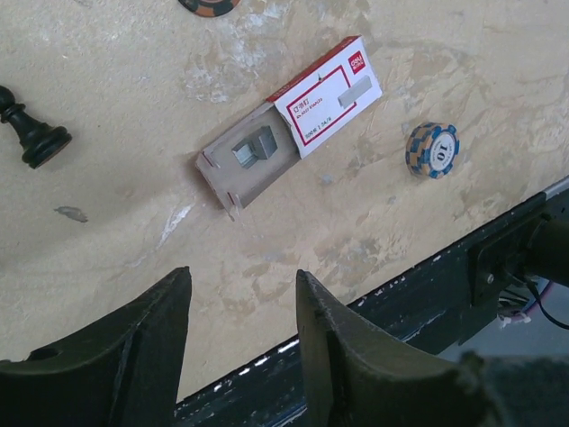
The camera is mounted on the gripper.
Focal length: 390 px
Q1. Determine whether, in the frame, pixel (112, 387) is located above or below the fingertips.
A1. In the frame, pixel (112, 387) is below the fingertips.

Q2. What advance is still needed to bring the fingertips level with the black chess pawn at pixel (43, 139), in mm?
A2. About 41 mm along the axis.

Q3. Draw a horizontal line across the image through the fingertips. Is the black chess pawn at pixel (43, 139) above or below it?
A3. The black chess pawn at pixel (43, 139) appears above the fingertips in the image.

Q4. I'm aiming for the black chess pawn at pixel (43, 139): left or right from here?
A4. Pretty sure it's left.

